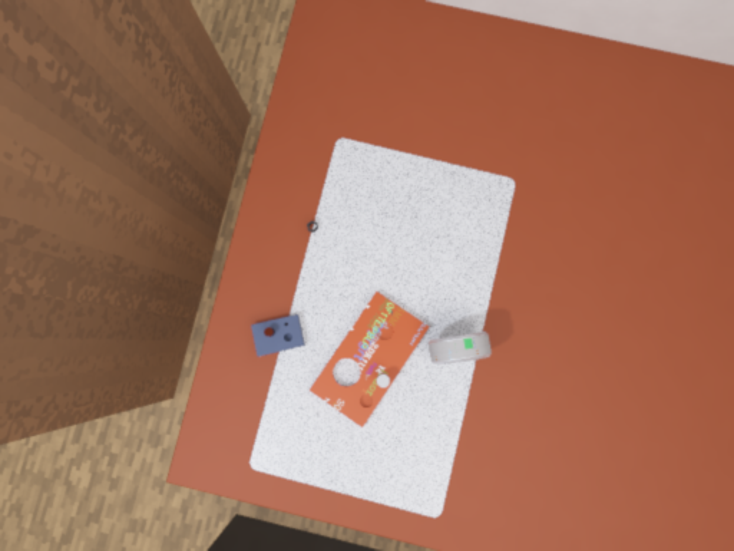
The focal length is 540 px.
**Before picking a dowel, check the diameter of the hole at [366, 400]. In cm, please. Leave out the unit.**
1.9

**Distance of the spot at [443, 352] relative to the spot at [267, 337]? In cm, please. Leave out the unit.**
26.0

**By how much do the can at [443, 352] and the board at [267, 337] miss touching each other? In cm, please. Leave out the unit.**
18.1

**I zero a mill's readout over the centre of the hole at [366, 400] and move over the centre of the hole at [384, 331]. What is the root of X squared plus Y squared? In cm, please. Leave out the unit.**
10.4

